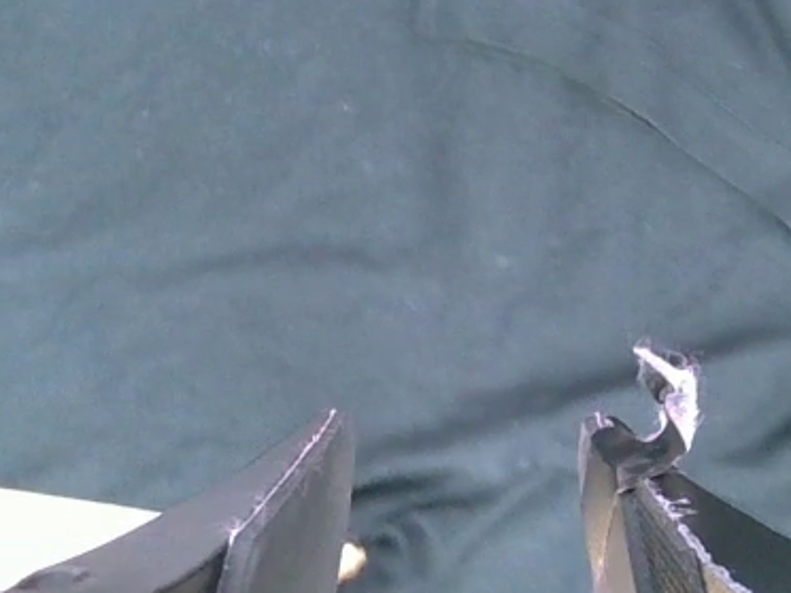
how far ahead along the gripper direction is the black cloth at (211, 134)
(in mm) Approx. 152 mm.
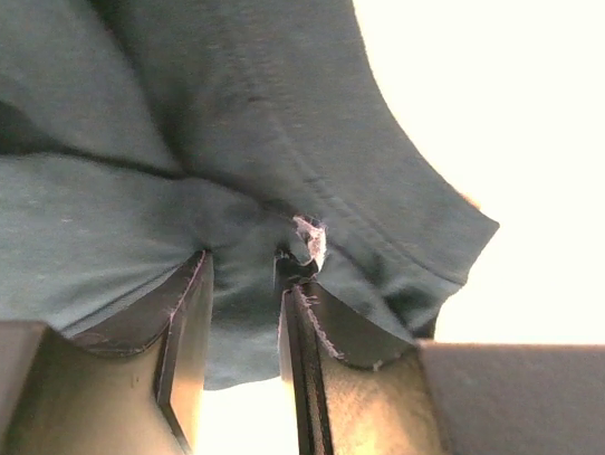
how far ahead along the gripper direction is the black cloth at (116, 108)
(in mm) Approx. 7 mm.
